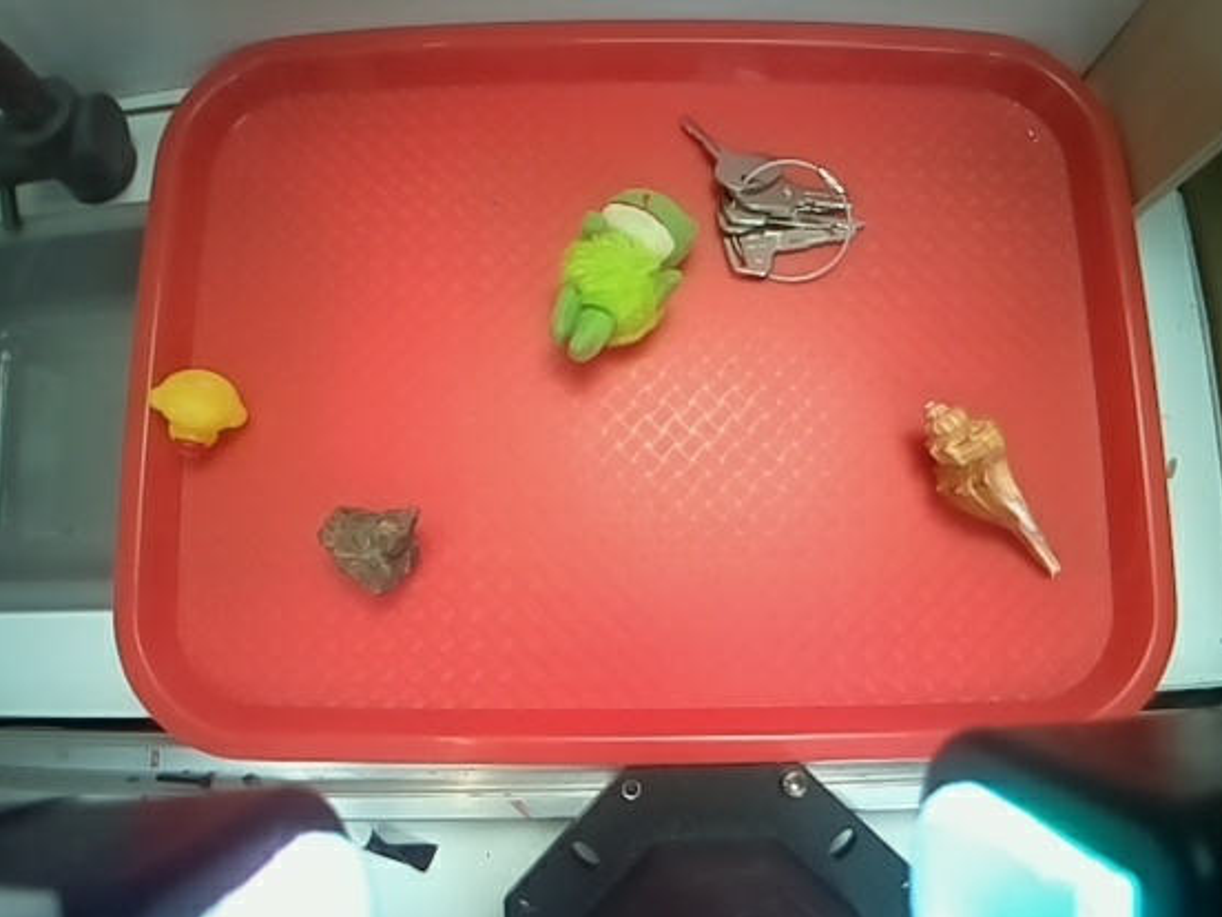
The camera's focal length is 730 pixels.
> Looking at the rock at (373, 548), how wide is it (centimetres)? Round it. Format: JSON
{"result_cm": 3}
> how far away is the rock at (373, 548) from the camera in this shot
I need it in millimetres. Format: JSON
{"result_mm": 257}
